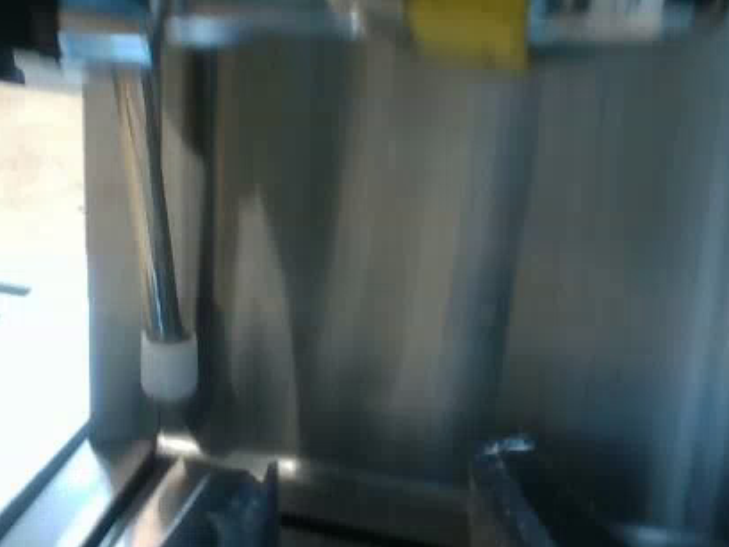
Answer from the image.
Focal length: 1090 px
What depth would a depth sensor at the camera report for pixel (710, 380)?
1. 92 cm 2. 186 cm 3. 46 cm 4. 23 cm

4

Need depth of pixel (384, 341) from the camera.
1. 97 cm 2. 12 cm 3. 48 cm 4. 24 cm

4

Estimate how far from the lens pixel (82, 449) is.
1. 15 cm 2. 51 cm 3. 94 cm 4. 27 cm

4

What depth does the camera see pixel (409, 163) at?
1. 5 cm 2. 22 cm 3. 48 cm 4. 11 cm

2

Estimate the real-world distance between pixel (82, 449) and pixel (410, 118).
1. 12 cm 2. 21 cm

1

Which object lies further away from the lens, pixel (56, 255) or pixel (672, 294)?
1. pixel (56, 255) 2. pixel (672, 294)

1

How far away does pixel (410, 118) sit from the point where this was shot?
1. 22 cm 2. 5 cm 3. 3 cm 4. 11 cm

1

